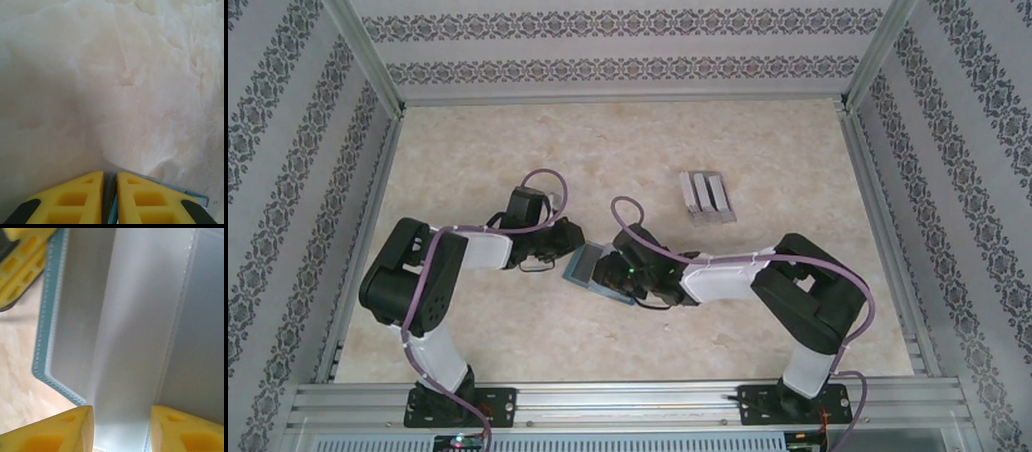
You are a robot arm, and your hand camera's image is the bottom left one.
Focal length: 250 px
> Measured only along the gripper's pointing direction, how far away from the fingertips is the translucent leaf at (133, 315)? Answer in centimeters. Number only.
1.8
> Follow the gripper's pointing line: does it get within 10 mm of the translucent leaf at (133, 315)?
no
